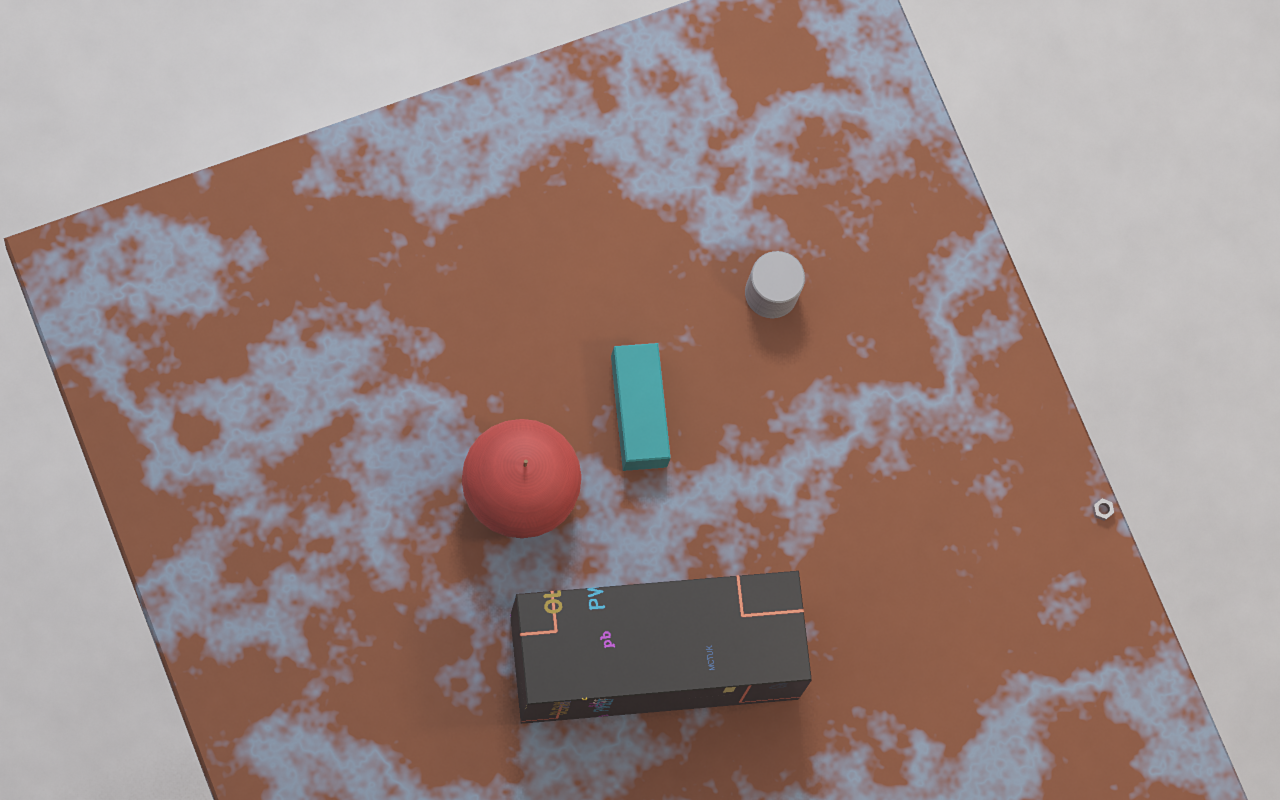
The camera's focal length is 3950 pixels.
In camera coordinates, the block near [640, 407] has a depth of two hundred seventy-three centimetres.
In camera coordinates, the cylinder near [774, 284] has a depth of two hundred seventy-five centimetres.
In camera coordinates, the spot at pixel [667, 758] has a depth of two hundred seventy centimetres.
In camera coordinates, the box near [660, 646] has a depth of two hundred sixty-four centimetres.
In camera coordinates, the nut near [1107, 505] has a depth of two hundred seventy-seven centimetres.
In camera coordinates, the spot at pixel [609, 614] has a depth of two hundred sixty-five centimetres.
The segment joining the nut near [1107, 505] and the box near [660, 646] has a length of thirty-five centimetres.
The estimated depth of the spot at pixel [644, 609] from the camera is two hundred sixty-five centimetres.
